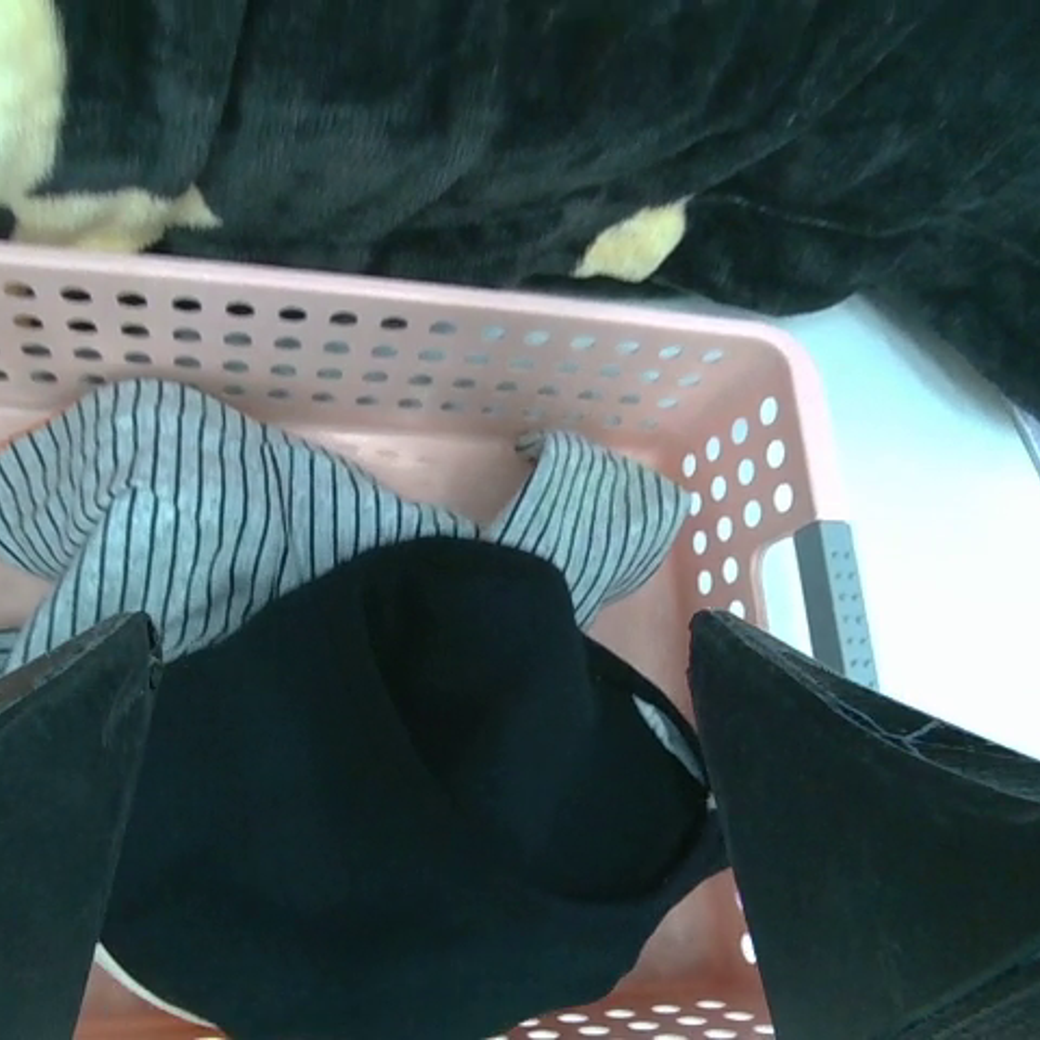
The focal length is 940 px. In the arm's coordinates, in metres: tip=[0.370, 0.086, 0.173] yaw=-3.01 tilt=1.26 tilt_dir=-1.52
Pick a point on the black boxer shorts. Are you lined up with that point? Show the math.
Black boxer shorts: pixel (401, 783)
Going straight down, the gripper lands at: (353, 703)
Error right in the picture ≈ 0.012 m
Error up in the picture ≈ -0.017 m
Picture right, in the arm's axes = (cos(yaw), sin(yaw)) = (cos(-3.01), sin(-3.01)) = (-0.991, -0.131)
Picture up, in the arm's axes = (-sin(yaw), cos(yaw)) = (0.131, -0.991)
Move = error right × picture right + error up × picture up = 0.012 × (-0.991, -0.131) + (-0.017) × (0.131, -0.991) = (-0.014, 0.015) m
Target = tip + move = (0.370, 0.086) + (-0.014, 0.015) = (0.356, 0.101) m
Distance to move = √((-0.014)² + 0.015²) = 0.021 m
Lined up (within 0.02 m)? 0.021 ≥ 0.02, so no
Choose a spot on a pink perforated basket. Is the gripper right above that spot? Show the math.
Pink perforated basket: pixel (317, 360)
Going straight down, the gripper lands at: (353, 703)
Error right in the picture ≈ -0.008 m
Error up in the picture ≈ 0.111 m
Picture right, in the arm's axes = (cos(yaw), sin(yaw)) = (cos(-3.01), sin(-3.01)) = (-0.991, -0.131)
Picture up, in the arm's axes = (-sin(yaw), cos(yaw)) = (0.131, -0.991)
Move = error right × picture right + error up × picture up = -0.008 × (-0.991, -0.131) + 0.111 × (0.131, -0.991) = (0.022, -0.109) m
Target = tip + move = (0.370, 0.086) + (0.022, -0.109) = (0.392, -0.023) m
Distance to move = √(0.022² + (-0.109)²) = 0.111 m
Lined up (within 0.02 m)? 0.111 ≥ 0.02, so no
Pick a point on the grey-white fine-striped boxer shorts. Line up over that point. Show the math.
Grey-white fine-striped boxer shorts: pixel (165, 531)
Going straight down, the gripper lands at: (353, 703)
Error right in the picture ≈ -0.047 m
Error up in the picture ≈ 0.050 m
Picture right, in the arm's axes = (cos(yaw), sin(yaw)) = (cos(-3.01), sin(-3.01)) = (-0.991, -0.131)
Picture up, in the arm's axes = (-sin(yaw), cos(yaw)) = (0.131, -0.991)
Move = error right × picture right + error up × picture up = -0.047 × (-0.991, -0.131) + 0.050 × (0.131, -0.991) = (0.053, -0.043) m
Target = tip + move = (0.370, 0.086) + (0.053, -0.043) = (0.423, 0.043) m
Distance to move = √(0.053² + (-0.043)²) = 0.068 m
Lined up before the move (within 0.02 m)? 0.068 ≥ 0.02, so no
